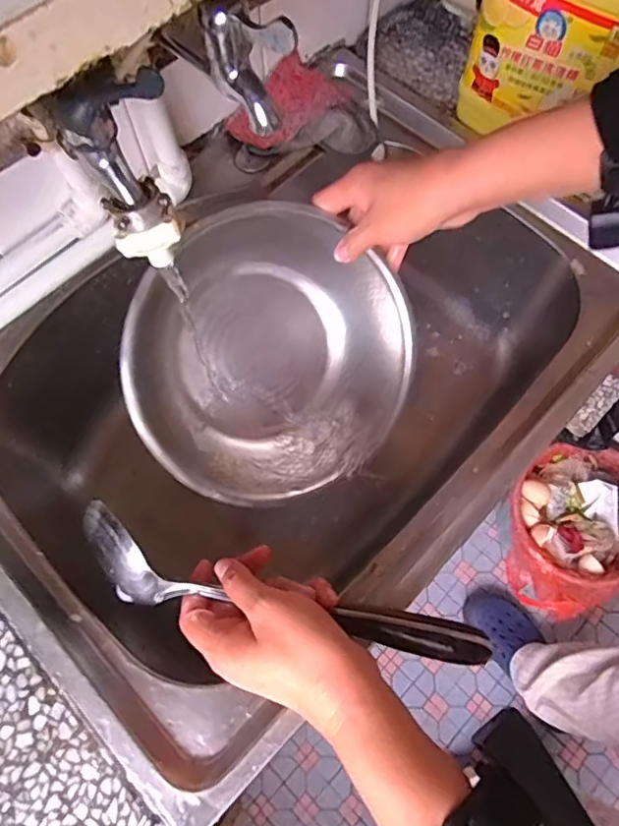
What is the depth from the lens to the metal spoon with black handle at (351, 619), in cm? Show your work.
Edges: (82, 527), (487, 663)
Actual size across the view ≈ 28.7 cm
Size in the image = √((487 - 82)² + (663 - 527)²) = 427 px
Focal length ≈ 550 px
Distance = focal length · actual size / size in the image = 550 · 28.7 / 427 = 37.0 cm
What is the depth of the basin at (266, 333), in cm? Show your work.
Edges: (266, 200), (266, 504)
Actual size across the view ≈ 27.8 cm
Size in the image = 504 - 200 = 304 px
Distance = focal length · actual size / size in the image = 550 · 27.8 / 304 = 50.3 cm
